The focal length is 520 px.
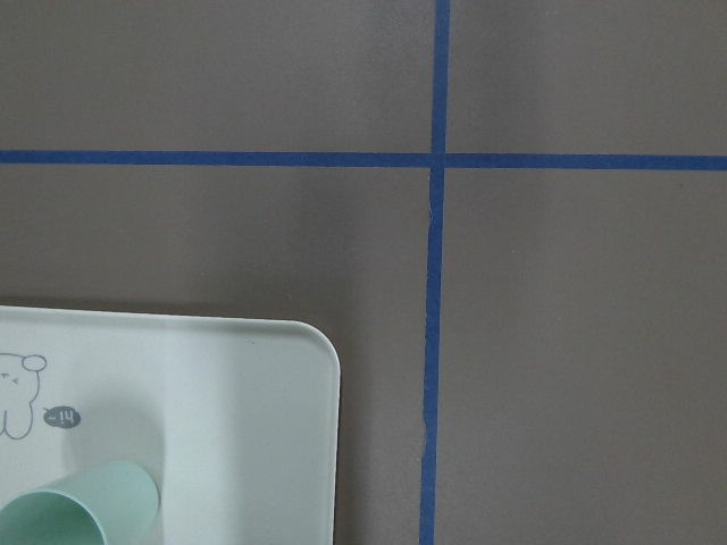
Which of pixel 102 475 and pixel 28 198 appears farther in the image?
pixel 28 198

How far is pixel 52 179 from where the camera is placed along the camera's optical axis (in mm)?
390

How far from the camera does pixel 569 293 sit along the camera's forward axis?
1.181ft

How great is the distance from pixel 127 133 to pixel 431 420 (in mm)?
303

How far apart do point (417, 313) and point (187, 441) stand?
0.188 m

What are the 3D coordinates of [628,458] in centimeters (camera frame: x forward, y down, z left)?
(35.5, 12.8, -18.0)

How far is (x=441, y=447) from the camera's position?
1.195 feet

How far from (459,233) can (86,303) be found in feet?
0.908

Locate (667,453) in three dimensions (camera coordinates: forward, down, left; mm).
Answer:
(353, 124, -205)

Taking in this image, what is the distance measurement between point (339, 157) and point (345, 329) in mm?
123

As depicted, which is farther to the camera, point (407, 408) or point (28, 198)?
point (28, 198)

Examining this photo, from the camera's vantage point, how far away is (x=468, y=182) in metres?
0.367

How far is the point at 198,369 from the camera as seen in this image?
0.374m

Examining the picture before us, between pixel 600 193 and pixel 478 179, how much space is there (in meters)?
0.083

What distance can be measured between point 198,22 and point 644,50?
0.317 meters

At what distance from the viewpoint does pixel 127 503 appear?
350mm

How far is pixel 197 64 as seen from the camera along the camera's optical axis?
1.258 ft

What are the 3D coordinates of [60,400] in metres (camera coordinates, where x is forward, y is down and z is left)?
(0.384, 0.095, 0.223)

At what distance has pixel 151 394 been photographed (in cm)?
37.8

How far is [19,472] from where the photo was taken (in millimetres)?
386
